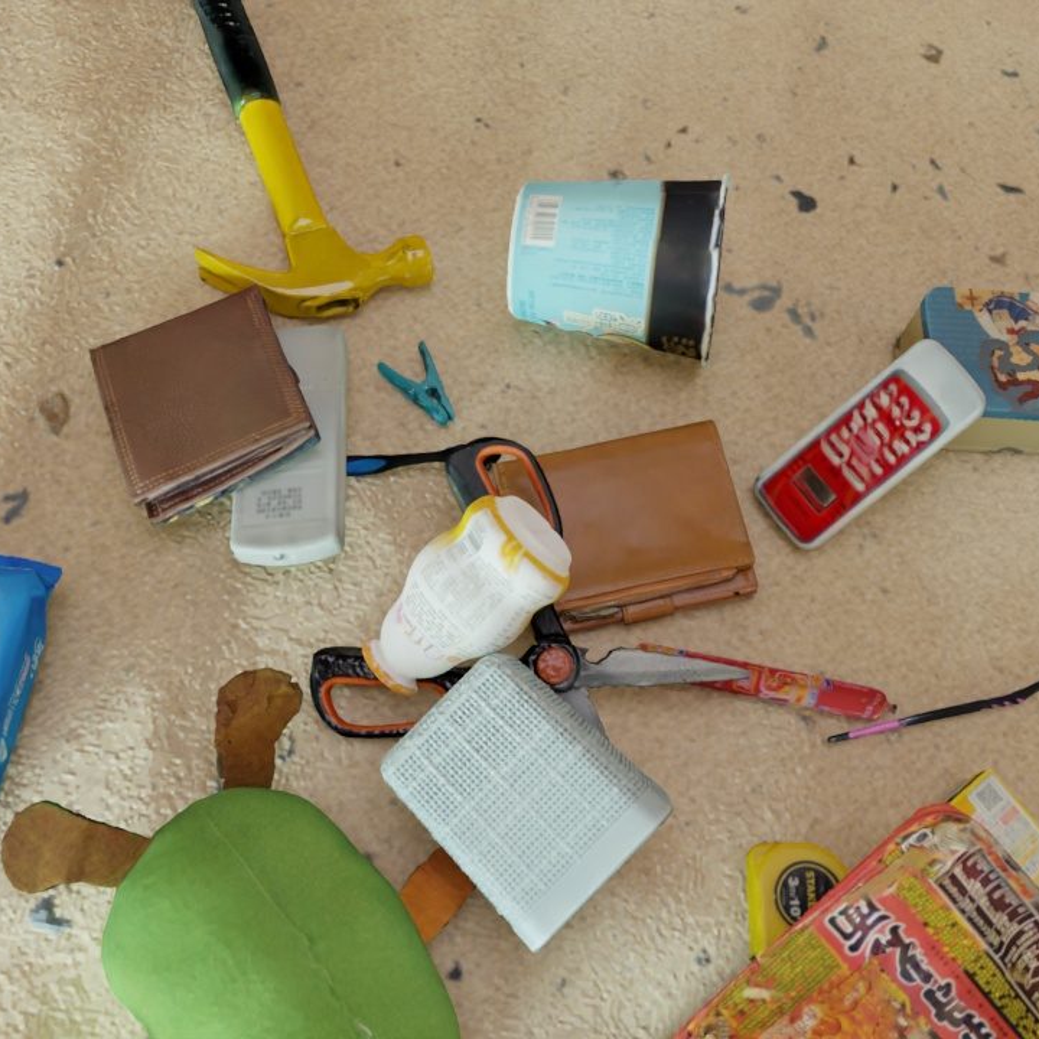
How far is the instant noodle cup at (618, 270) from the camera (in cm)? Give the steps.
Edge pixels: (507, 269), (720, 269)
True size ≈ 12.4 cm
Apparent size = 720 - 507 = 213 px
Focal length ≈ 1320 px
Depth = focal length * true size / apparent size = 1320 * 12.4 / 213 = 76.8 cm
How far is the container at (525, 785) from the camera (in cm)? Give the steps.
Edge pixels: (431, 706), (610, 879)
True size ≈ 11.8 cm
Apparent size = sqrt((610 - 431)^2 + (879 - 706)^2) = 249 px
Depth = focal length * true size / apparent size = 1320 * 11.8 / 249 = 62.6 cm
